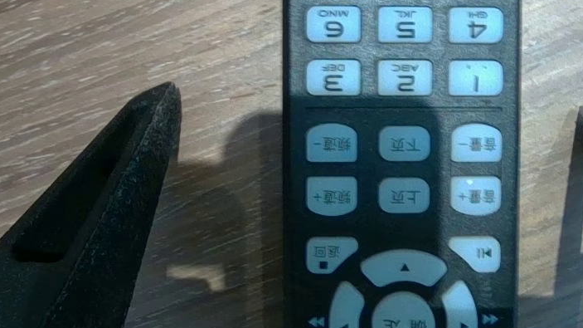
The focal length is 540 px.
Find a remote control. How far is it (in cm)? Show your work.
Pixel: (402, 31)
Edge pixels: (284, 119), (518, 119)
Size in the image = 518 − 284 = 234 px
Physical size ≈ 4.9 cm
Depth = focal length × physical size / size in the image = 540 × 4.9 / 234 = 11.3 cm
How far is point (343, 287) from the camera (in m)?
0.112
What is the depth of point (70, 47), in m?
0.131
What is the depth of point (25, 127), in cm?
13.0
